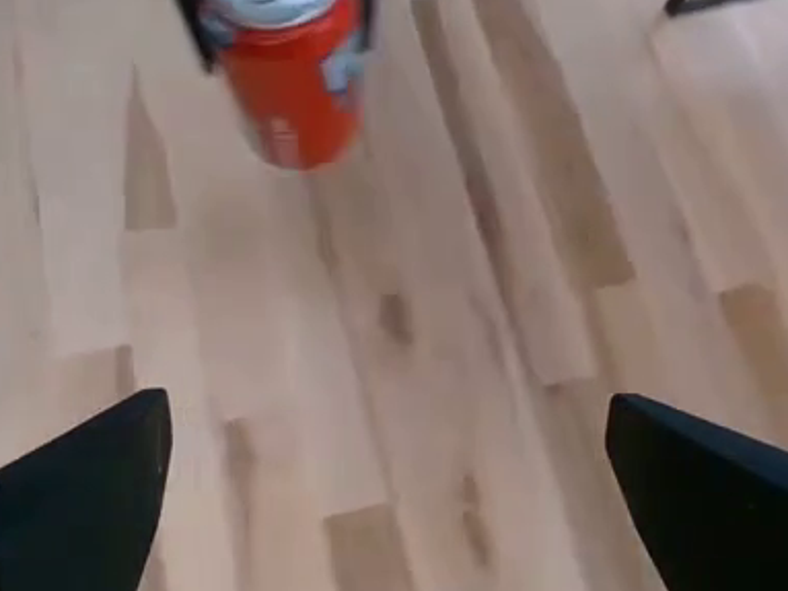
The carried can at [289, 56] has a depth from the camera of 0.26 metres.
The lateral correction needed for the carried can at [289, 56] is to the left.
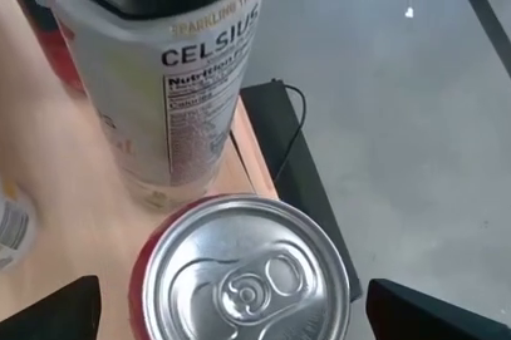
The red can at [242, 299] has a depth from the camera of 0.11 metres.
